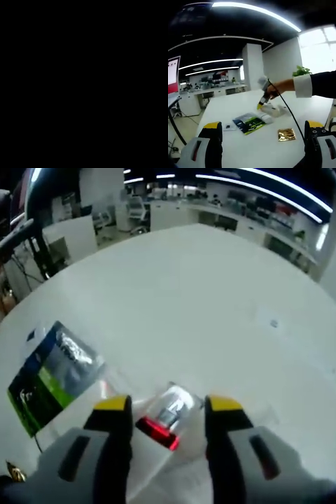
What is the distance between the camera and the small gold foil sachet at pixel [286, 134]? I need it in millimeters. It's 200 millimeters away.
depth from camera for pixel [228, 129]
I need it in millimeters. Roughly 279 millimeters from the viewpoint.
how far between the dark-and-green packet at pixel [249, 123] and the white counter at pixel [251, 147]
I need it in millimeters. Just about 143 millimeters.
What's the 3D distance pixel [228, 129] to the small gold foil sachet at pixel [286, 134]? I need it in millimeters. roughly 247 millimeters
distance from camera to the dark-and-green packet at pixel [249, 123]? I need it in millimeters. It's roughly 316 millimeters from the lens.
